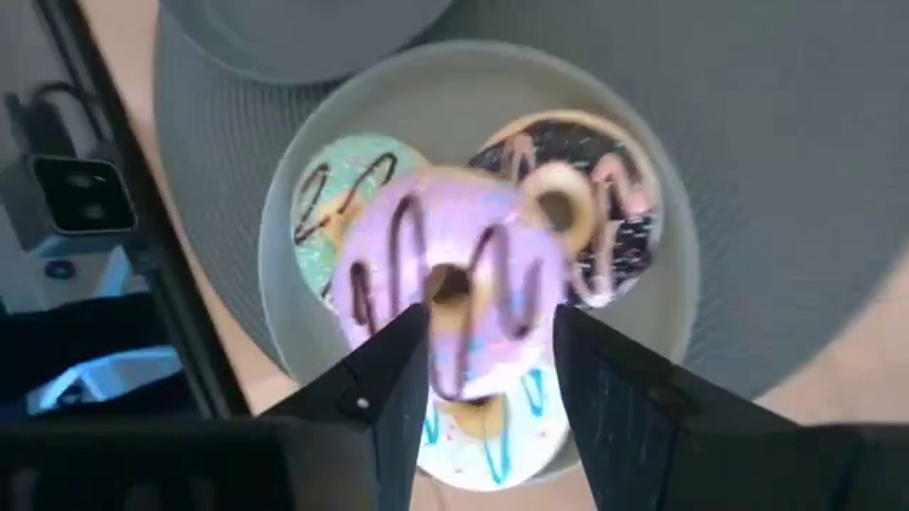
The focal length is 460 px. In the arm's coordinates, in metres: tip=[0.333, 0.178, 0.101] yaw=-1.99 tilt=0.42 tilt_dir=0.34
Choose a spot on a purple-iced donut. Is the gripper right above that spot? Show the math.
Purple-iced donut: pixel (455, 277)
Going straight down, the gripper lands at: (528, 302)
Offset right in the picture ≈ -0.024 m
Offset up in the picture ≈ 0.009 m
Picture right, in the arm's axes = (cos(yaw), sin(yaw)) = (cos(-1.99), sin(-1.99)) = (-0.407, -0.913)
Picture up, in the arm's axes = (-sin(yaw), cos(yaw)) = (0.913, -0.407)
Move = offset right · picture right + offset up · picture up = -0.024 · (-0.407, -0.913) + 0.009 · (0.913, -0.407) = (0.018, 0.018) m
Target = tip + move = (0.333, 0.178) + (0.018, 0.018) = (0.351, 0.196) m
Length of the move = √(0.018² + 0.018²) = 0.025 m
Lined up (within 0.02 m)? 0.025 ≥ 0.02, so no
